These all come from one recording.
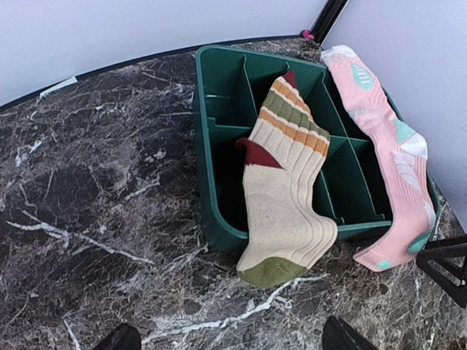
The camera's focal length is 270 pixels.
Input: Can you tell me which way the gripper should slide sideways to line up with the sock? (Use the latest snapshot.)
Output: Right.
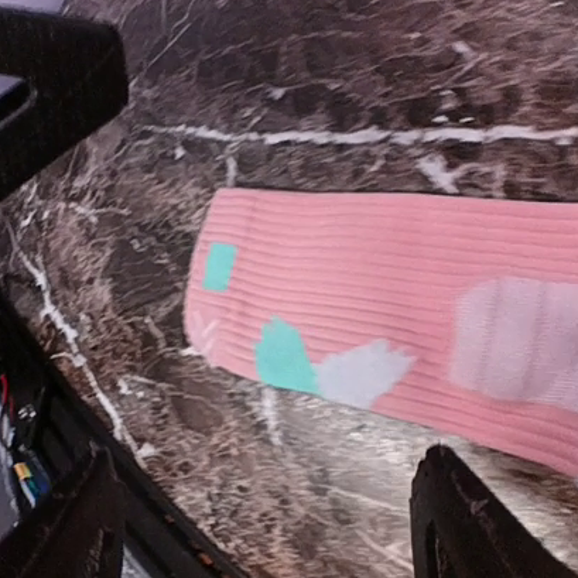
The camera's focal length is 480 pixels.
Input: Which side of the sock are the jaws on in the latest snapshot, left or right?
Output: Left.
